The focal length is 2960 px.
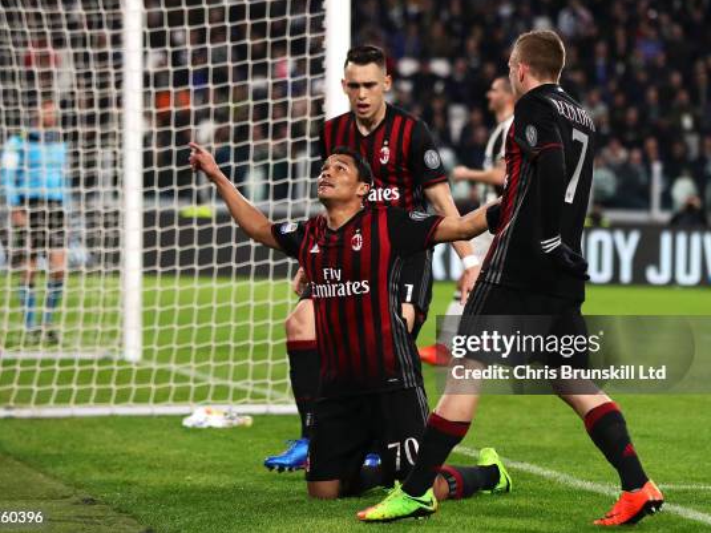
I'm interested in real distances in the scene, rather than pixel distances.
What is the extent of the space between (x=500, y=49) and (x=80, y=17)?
95.9 feet

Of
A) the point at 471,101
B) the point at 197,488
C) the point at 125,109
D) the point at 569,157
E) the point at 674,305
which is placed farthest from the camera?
the point at 471,101

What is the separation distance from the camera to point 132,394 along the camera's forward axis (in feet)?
62.5

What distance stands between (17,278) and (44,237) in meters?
0.93

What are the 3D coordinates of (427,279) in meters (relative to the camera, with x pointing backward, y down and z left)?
(-13.41, 0.06, -0.32)

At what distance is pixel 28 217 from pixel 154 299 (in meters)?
4.55

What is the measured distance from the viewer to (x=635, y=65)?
5358cm

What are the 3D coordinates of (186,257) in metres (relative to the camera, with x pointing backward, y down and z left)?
(-34.69, -0.11, 1.98)

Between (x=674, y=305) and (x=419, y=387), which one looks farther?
(x=674, y=305)

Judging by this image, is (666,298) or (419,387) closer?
(419,387)

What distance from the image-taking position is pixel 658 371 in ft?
53.4

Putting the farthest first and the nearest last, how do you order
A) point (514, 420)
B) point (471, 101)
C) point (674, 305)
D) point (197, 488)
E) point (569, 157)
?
point (471, 101) > point (674, 305) > point (514, 420) > point (197, 488) > point (569, 157)

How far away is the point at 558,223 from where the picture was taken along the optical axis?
34.6ft

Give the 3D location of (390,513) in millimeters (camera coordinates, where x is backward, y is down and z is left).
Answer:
(-10680, 891, -125)

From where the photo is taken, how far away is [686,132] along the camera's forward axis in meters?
50.5

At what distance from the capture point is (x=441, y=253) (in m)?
41.5

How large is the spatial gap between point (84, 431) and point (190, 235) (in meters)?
16.1

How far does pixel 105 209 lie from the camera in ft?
79.2

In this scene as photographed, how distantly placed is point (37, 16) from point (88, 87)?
179 centimetres

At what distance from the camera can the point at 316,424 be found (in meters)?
11.8

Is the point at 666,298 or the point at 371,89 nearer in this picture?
the point at 371,89

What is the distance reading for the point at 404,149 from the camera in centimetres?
1351

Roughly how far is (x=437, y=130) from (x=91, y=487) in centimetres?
3544
